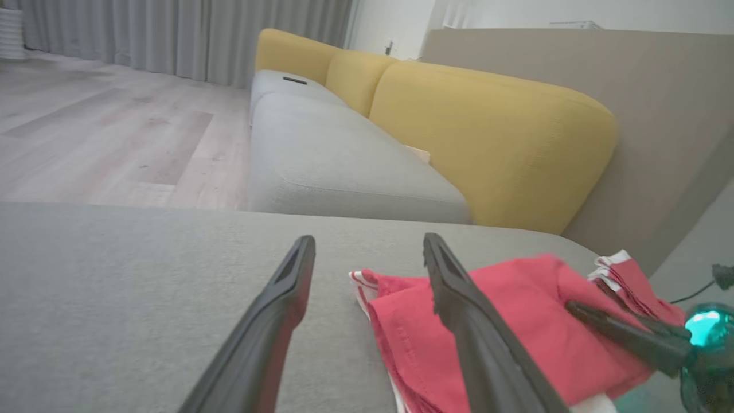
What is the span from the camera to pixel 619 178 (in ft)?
2.488

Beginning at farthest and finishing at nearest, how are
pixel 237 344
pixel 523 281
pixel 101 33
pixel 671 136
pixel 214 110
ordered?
pixel 101 33 → pixel 214 110 → pixel 671 136 → pixel 523 281 → pixel 237 344

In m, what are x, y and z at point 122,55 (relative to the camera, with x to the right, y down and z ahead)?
(-2.481, -1.663, 2.709)

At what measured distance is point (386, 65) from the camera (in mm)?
1564

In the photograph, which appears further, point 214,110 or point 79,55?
point 79,55

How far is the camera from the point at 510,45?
1.134 m

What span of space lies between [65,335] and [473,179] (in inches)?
33.90

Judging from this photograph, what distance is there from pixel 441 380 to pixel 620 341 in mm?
150

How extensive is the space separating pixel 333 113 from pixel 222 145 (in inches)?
29.52

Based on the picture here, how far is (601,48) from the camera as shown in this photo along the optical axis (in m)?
0.813

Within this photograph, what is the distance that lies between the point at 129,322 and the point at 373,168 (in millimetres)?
582

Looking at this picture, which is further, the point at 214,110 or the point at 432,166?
the point at 214,110

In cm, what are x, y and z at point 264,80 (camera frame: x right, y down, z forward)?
(-65.8, -88.8, 177.9)

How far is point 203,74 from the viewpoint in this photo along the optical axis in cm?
303.0

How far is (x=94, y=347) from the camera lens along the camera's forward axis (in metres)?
0.172

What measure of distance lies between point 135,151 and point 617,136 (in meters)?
1.771

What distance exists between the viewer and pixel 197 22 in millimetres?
2770

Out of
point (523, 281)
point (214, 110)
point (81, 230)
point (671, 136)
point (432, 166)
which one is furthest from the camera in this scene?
point (214, 110)

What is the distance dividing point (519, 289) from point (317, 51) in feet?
9.171

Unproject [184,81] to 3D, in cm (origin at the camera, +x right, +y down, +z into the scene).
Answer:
(-184.2, -139.2, 277.4)

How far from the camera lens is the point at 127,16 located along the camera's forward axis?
2.575 m

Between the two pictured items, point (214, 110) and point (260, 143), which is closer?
point (260, 143)

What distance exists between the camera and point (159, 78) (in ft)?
8.670
